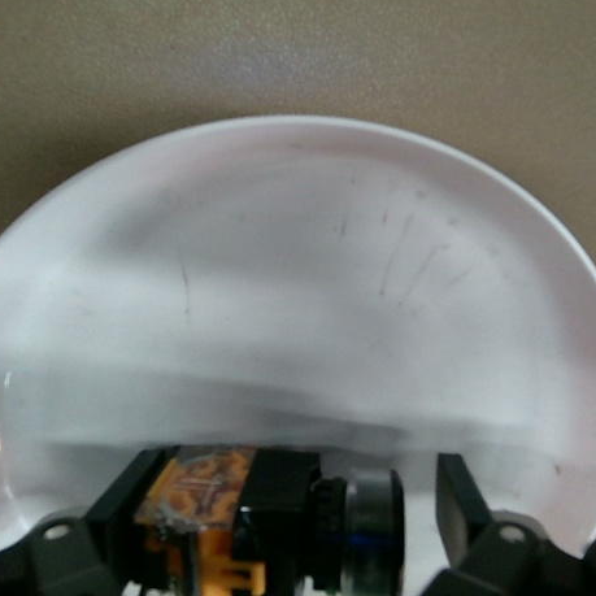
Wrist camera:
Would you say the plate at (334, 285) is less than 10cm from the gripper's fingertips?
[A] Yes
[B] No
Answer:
A
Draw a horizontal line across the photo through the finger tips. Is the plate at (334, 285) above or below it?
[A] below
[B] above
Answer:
B
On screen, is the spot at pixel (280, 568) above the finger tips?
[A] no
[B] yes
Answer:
A
